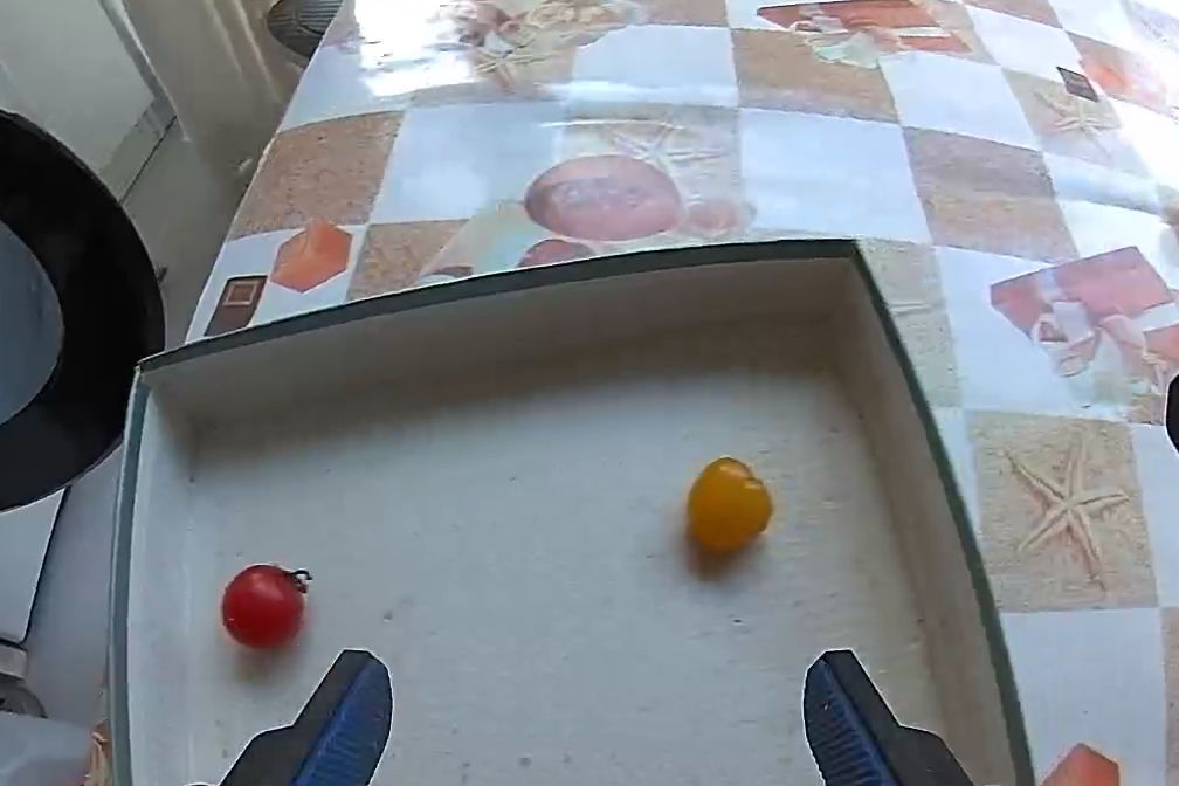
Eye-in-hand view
Query: Which side of the yellow tomato at column 728, row 504 would I tap, right or left as seen in the image, to move it farther from the red tomato at column 263, row 606?
[A] left
[B] right
Result: A
Query: If I nudge the red tomato at column 263, row 606 closer to the yellow tomato at column 728, row 504, which way does it travel in the photo, right or left?
[A] left
[B] right
Result: B
Query: To reach the box at column 924, row 422 from the image centre, should the gripper move towards or away from the image's left edge?
[A] away from
[B] towards
Result: A
